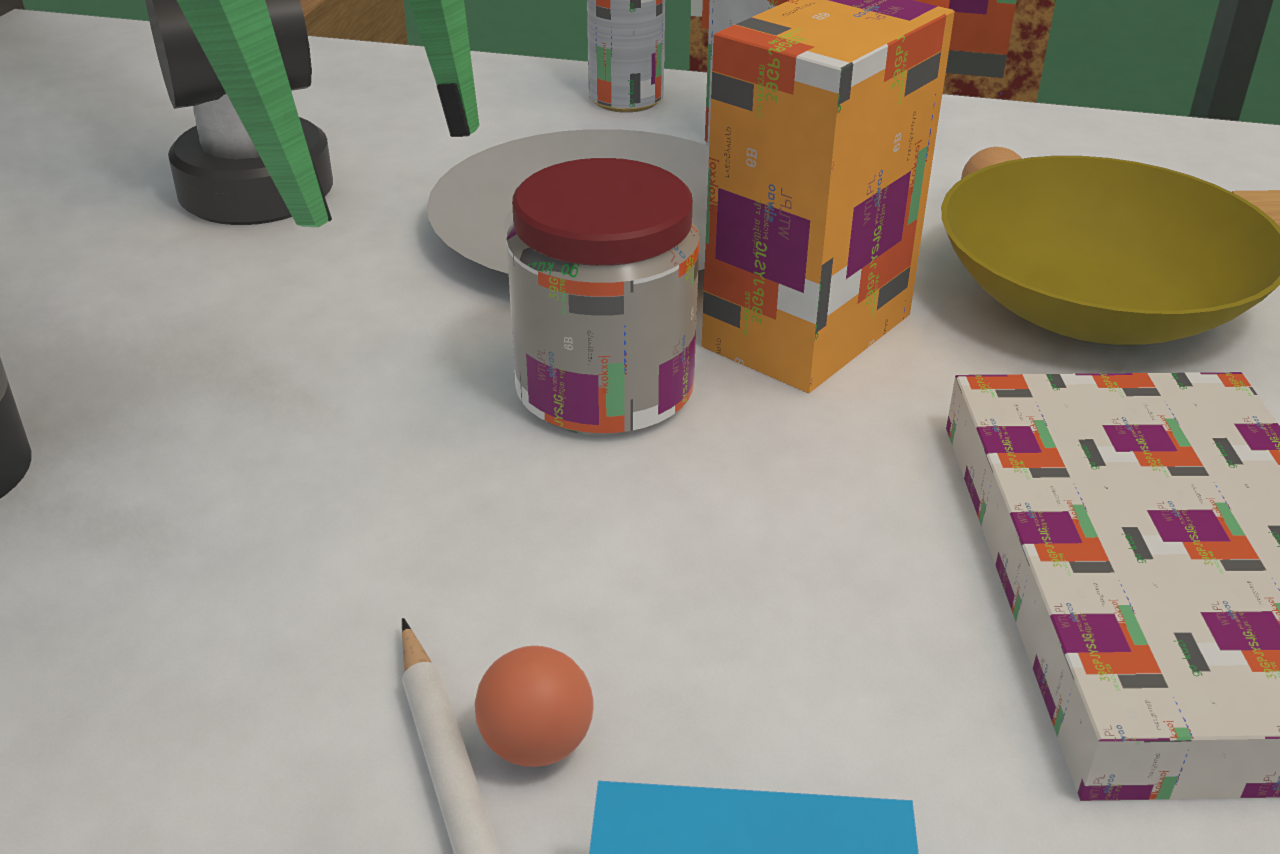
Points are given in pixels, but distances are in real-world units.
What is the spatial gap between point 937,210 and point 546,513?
0.36 metres

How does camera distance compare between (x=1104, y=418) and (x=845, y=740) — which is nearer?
(x=845, y=740)

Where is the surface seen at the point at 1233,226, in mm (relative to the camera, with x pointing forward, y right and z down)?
(712, 321, -108)

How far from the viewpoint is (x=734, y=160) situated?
23.73 inches

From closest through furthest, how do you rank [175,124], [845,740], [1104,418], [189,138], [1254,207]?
[845,740]
[1104,418]
[1254,207]
[189,138]
[175,124]

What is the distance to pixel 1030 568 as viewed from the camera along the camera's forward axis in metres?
0.49

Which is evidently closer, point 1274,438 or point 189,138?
point 1274,438

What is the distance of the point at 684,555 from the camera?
54.5 centimetres

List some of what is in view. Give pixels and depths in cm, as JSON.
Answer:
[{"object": "jar", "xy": [603, 294], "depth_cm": 56.0}, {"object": "bowl", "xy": [1111, 247], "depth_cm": 74.6}]

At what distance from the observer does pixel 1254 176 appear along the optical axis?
0.84 meters

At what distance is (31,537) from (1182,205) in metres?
0.61

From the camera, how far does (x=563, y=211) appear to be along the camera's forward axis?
1.858 feet

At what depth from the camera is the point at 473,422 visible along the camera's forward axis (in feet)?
2.03

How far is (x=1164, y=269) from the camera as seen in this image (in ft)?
2.39

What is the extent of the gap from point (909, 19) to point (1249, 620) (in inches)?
11.68

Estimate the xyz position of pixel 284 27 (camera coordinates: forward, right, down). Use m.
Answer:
(0.734, -0.198, -0.223)

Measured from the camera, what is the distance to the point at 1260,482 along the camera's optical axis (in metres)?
0.54

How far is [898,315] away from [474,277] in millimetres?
232
